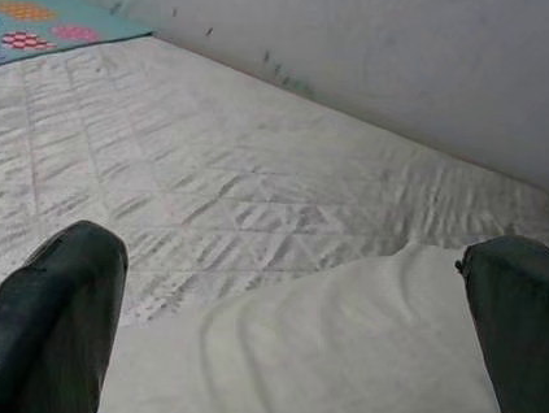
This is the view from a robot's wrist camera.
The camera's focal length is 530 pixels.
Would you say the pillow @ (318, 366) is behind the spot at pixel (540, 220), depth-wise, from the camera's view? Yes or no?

No.

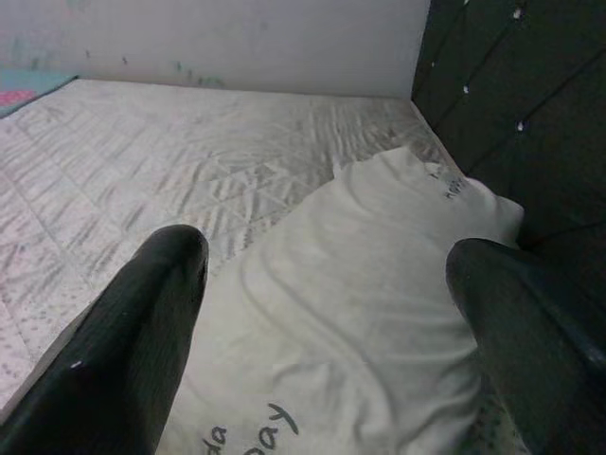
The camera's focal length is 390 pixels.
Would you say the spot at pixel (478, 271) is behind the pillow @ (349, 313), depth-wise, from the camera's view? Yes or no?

No.

